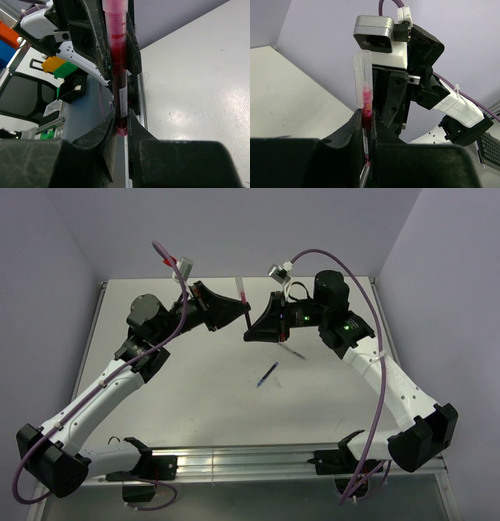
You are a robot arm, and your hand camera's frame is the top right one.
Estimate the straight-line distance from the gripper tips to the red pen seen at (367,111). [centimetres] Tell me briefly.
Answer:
About 1.8 centimetres straight-line.
